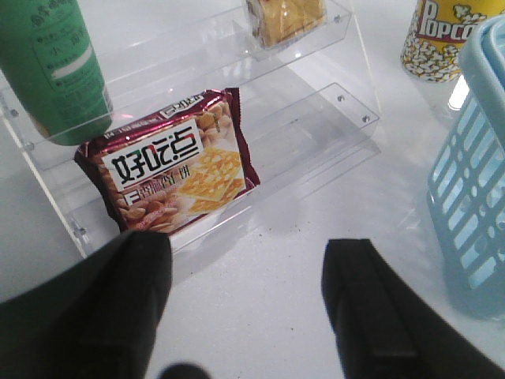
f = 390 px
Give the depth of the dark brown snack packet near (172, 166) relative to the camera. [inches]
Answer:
13.0 in from the camera.
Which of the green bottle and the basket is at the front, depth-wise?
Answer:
The green bottle, it seems.
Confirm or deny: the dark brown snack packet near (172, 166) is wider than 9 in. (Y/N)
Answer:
N
